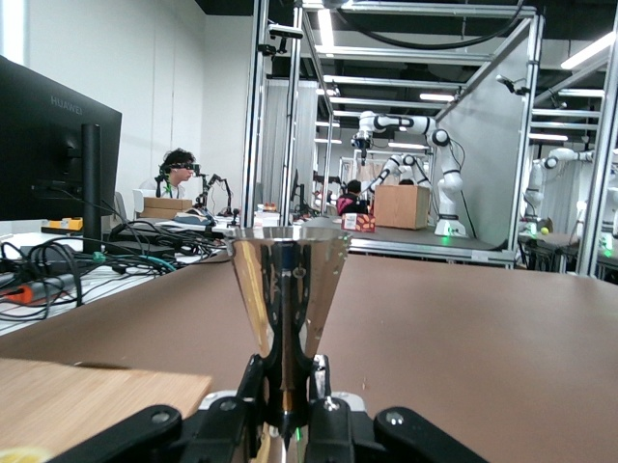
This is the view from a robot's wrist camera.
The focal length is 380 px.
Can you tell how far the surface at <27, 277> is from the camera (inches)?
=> 24.5 in
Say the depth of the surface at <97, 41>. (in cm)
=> 313.2 cm
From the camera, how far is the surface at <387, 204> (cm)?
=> 285.9 cm
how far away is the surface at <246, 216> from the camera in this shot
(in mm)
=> 1378 mm
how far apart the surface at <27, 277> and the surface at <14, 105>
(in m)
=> 0.387 m
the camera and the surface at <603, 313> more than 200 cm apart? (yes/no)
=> no
